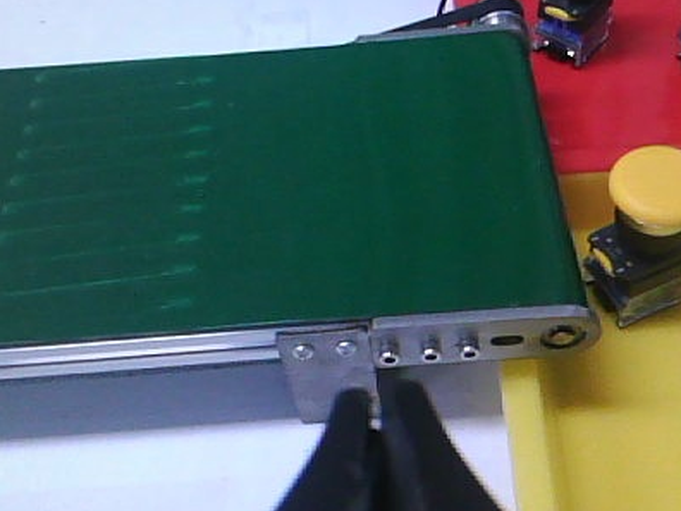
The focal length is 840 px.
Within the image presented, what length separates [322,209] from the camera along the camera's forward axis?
1.078 ft

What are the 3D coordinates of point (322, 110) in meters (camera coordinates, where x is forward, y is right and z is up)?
(0.360, -0.008, 0.062)

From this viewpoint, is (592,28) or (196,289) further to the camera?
(592,28)

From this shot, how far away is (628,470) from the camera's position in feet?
1.070

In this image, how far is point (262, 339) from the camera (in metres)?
0.302

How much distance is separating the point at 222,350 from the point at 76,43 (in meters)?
0.289

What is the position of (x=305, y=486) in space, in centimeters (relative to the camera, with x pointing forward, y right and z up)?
(8.8, -0.4, -2.3)

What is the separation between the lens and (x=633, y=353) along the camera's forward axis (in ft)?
1.163

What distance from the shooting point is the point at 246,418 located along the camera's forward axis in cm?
35.9

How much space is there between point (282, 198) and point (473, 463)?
129 mm

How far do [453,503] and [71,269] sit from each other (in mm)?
264

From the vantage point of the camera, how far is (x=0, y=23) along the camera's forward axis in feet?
1.748

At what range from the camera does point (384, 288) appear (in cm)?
30.4

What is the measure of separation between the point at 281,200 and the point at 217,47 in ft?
0.668

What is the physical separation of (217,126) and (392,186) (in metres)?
0.083

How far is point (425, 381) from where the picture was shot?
0.360m

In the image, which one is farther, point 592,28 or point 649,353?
point 592,28

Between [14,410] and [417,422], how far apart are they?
312 millimetres

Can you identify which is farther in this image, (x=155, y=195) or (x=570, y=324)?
(x=155, y=195)

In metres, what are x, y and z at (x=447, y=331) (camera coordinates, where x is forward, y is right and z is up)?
(0.296, 0.038, -0.026)

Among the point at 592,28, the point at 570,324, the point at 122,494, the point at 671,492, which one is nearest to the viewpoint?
the point at 570,324

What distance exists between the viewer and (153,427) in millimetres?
361

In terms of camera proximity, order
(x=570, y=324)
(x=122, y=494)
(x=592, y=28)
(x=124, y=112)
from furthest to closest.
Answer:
(x=592, y=28), (x=124, y=112), (x=122, y=494), (x=570, y=324)
